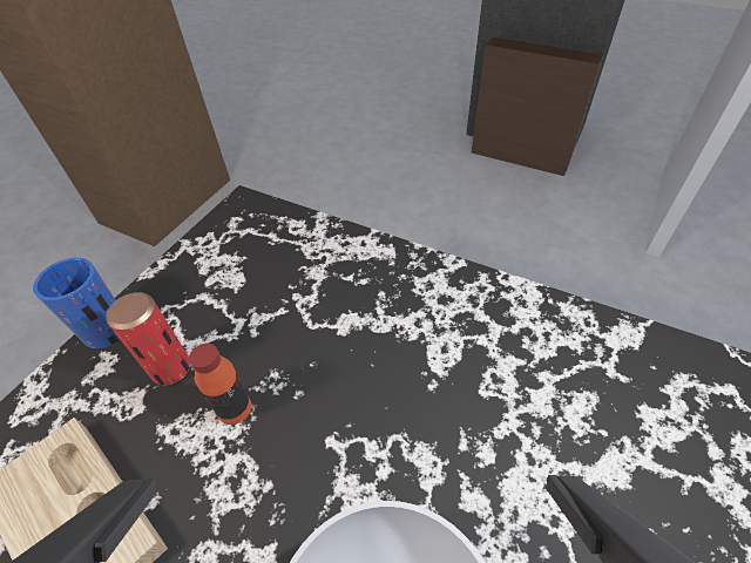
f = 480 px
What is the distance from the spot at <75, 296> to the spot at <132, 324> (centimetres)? 12.2
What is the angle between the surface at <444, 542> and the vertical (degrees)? 18
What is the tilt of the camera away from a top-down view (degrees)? 41
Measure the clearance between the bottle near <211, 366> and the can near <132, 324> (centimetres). 6.5
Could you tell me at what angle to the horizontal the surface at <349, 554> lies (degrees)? 58
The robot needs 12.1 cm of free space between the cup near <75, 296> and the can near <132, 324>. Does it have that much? Nope
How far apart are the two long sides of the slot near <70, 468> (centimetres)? 3.2
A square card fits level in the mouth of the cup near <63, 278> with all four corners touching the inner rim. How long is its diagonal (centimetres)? 6.3
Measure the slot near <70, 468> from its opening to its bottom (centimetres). 2.2
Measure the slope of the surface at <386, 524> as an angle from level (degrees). 69
